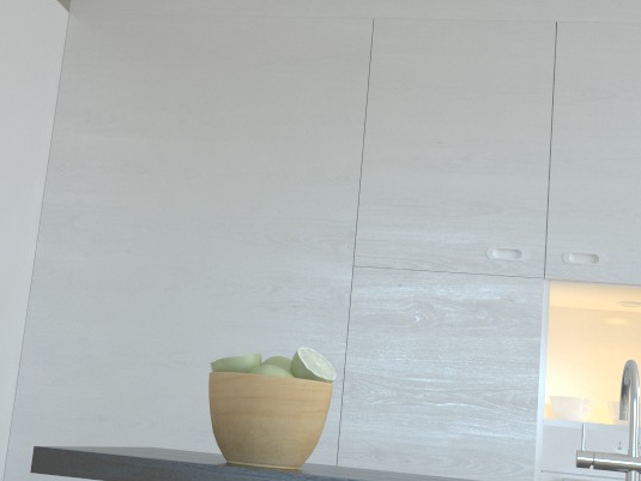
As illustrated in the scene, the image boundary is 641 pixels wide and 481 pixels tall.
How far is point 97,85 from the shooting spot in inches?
146

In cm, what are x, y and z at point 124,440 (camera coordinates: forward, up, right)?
(344, -65, -64)

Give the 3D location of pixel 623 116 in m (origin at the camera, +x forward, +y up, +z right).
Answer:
(3.40, 0.39, 0.96)

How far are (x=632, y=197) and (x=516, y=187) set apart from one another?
35cm

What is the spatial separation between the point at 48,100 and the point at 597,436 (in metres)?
2.12

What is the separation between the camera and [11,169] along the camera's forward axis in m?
3.40

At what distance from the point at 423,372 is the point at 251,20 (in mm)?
1337

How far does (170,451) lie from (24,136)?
69.9 inches

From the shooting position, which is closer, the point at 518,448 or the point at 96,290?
the point at 518,448

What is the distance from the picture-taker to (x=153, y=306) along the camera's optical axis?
351 centimetres

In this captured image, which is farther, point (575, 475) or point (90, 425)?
point (90, 425)

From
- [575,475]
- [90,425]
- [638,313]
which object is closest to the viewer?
[575,475]

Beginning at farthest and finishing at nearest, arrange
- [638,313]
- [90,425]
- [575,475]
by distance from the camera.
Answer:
1. [638,313]
2. [90,425]
3. [575,475]

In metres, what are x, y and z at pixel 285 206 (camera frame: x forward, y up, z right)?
(3.51, 0.11, -0.12)

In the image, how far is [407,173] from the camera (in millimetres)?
3467

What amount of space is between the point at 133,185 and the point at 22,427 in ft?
2.91

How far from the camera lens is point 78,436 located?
347cm

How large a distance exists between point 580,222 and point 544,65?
1.75 feet

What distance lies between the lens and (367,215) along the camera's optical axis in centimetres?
346

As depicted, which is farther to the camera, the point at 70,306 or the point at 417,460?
the point at 70,306

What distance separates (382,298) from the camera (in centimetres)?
340

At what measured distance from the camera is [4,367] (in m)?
3.43

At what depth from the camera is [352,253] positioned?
344cm
